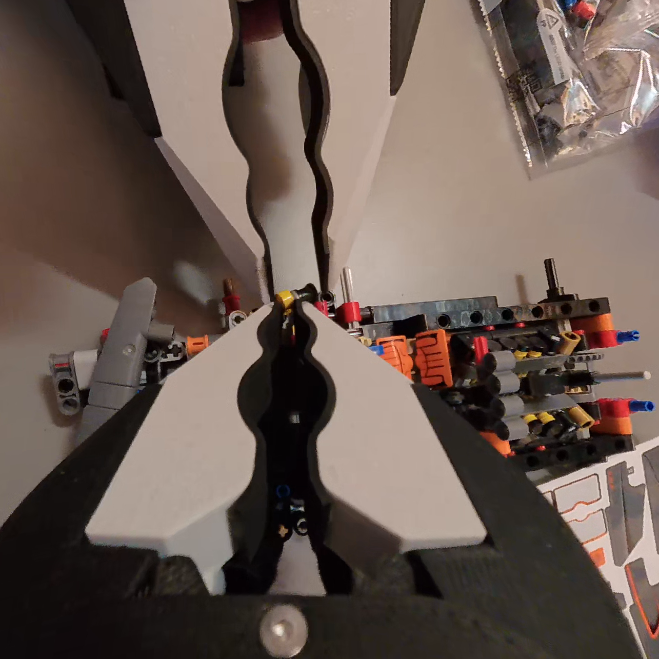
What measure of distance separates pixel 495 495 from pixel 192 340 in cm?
11.6

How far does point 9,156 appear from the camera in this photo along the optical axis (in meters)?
0.164

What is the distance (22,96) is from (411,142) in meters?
0.184

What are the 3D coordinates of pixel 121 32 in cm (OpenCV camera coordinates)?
(-5.2, -7.2, 9.9)

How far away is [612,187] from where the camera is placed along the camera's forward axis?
26.4cm

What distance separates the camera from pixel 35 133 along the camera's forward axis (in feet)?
0.553

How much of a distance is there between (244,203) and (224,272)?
6.5 cm

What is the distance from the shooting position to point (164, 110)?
10.8 cm

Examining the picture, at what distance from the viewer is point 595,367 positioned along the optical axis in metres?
0.238

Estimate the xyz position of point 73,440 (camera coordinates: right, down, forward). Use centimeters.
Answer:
(-10.4, 4.5, 15.3)

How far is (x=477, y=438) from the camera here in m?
0.084

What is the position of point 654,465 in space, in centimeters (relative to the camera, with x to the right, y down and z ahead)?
(15.6, 6.8, 21.7)

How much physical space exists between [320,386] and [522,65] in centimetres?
23.8

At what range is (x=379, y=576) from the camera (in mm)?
58

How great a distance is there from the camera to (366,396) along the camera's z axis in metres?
0.092

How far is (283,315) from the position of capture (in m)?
0.132

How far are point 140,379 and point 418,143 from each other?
18.3 centimetres
